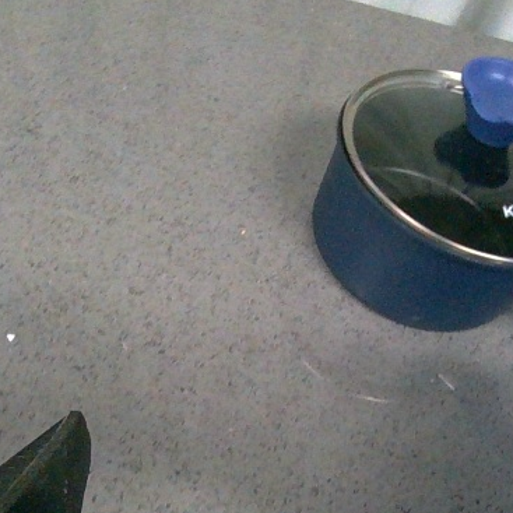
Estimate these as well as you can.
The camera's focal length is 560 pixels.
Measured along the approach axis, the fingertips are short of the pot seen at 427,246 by 197 mm.
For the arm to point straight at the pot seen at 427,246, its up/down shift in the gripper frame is 46 mm down.
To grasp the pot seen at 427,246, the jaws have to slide right.
